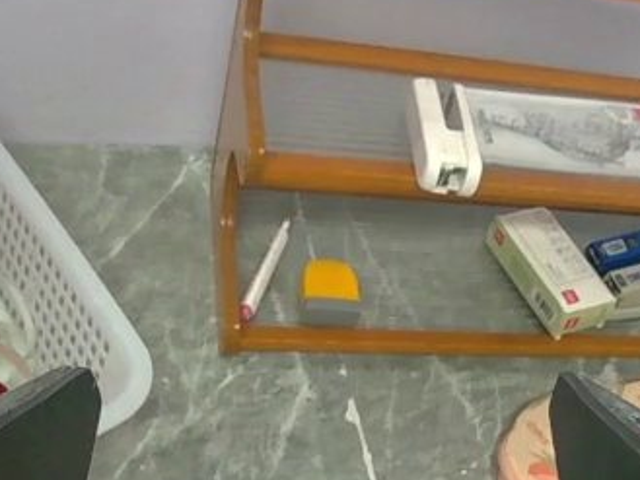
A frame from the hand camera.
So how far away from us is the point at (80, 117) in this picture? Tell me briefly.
It's about 72.3 centimetres away.
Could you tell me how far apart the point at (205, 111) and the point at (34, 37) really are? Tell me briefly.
Looks like 15.2 centimetres.
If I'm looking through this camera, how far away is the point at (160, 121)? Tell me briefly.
I'd say 74.2 centimetres.
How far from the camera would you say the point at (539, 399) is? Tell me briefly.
It's 65.3 centimetres away.
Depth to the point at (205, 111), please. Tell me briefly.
The depth is 74.5 centimetres.
